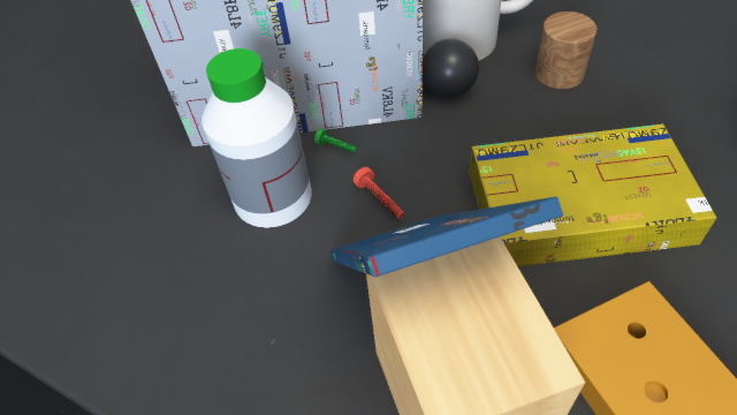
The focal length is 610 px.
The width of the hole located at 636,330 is 0.9 cm.
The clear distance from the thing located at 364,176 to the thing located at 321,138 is 2.2 cm.
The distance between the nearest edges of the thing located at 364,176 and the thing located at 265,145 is 2.9 cm.
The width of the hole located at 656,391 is 1.1 cm.
